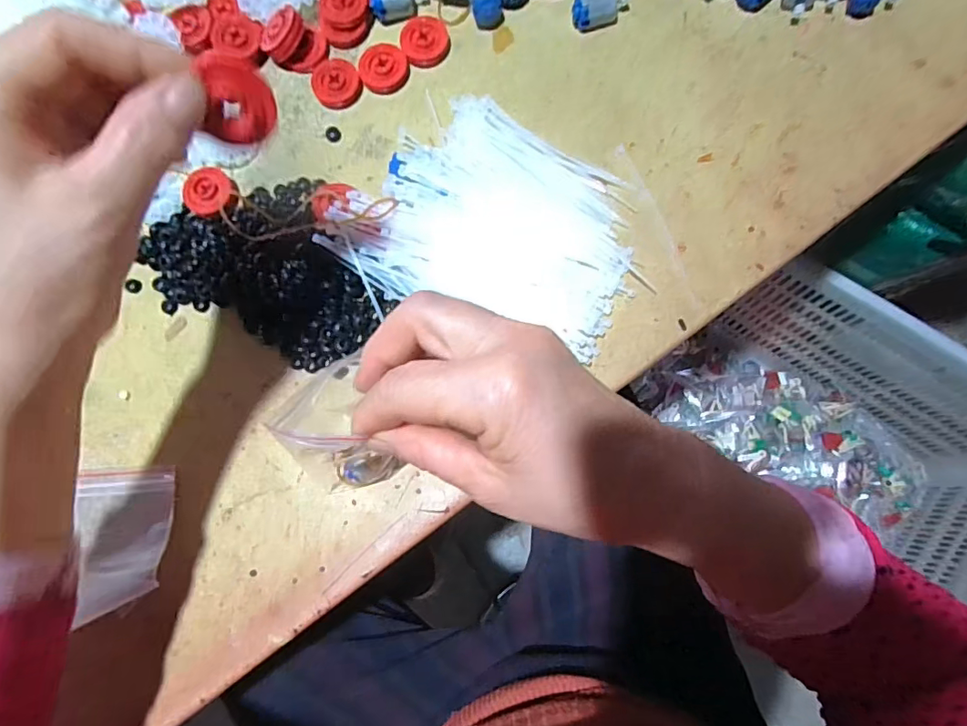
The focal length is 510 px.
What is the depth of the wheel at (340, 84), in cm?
34.5
